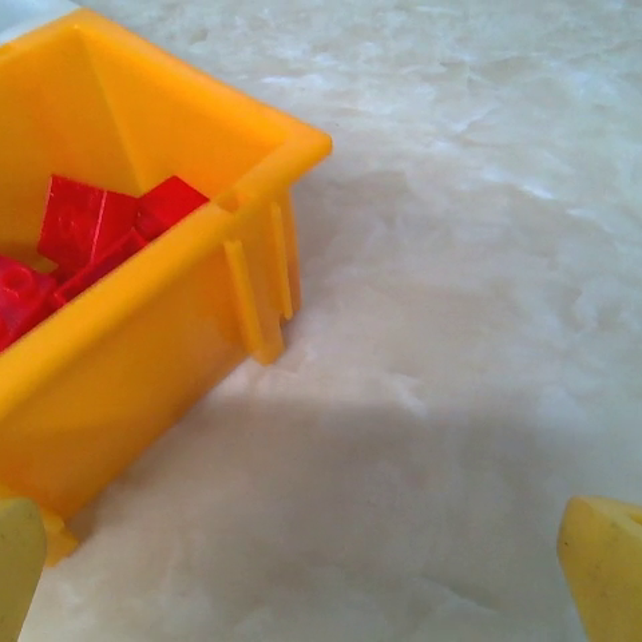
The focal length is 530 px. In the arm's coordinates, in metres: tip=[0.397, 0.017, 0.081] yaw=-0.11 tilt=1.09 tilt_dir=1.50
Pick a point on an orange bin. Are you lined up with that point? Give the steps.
Orange bin: pixel (141, 348)
Spot straight below the gripper: (319, 595)
Error right in the image ≈ -0.042 m
Error up in the image ≈ 0.049 m
Image right, in the arm's axes = (cos(yaw), sin(yaw)) = (cos(-0.11), sin(-0.11)) = (0.994, -0.110)
Image up, in the arm's axes = (-sin(yaw), cos(yaw)) = (0.110, 0.994)
Move = error right · image right + error up · image up = -0.042 · (0.994, -0.110) + 0.049 · (0.110, 0.994) = (-0.036, 0.053) m
Goal = tip + move = (0.397, 0.017) + (-0.036, 0.053) = (0.361, 0.070) m
Length of the move = √((-0.036)² + 0.053²) = 0.064 m
Lined up (within 0.02 m)? 0.064 ≥ 0.02, so no
